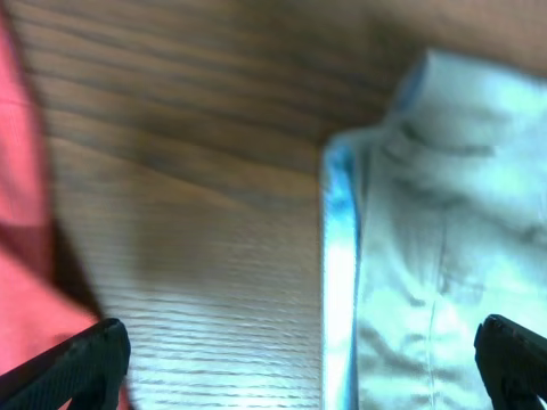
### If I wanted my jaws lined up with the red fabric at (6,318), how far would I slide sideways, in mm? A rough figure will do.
110 millimeters left.

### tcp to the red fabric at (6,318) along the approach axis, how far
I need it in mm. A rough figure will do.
32 millimeters.

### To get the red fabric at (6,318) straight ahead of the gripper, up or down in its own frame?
Down.

